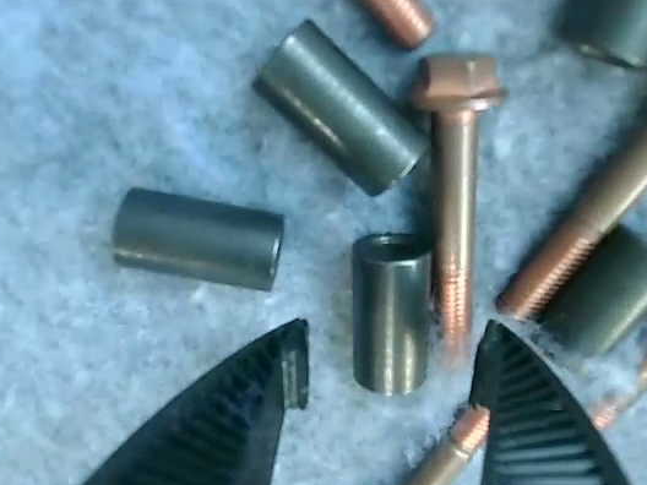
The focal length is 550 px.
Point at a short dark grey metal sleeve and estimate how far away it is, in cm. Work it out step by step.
Pixel: (391, 311)
Edge pixels: (391, 233), (391, 394)
Span in pixels = 394 - 233 = 161 px
Physical span: about 3.8 cm
Distance = focal length * physical span / span in pixels = 550 * 3.8 / 161 = 13.0 cm
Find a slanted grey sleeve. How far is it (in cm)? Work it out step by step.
Pixel: (341, 104)
Edge pixels: (276, 48), (404, 175)
Span in pixels = sqrt((404 - 276)^2 + (175 - 48)^2) = 180 px
Physical span: about 3.4 cm
Distance = focal length * physical span / span in pixels = 550 * 3.4 / 180 = 10.4 cm
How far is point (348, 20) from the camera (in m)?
0.113
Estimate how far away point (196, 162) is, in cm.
12.3
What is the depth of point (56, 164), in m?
0.123
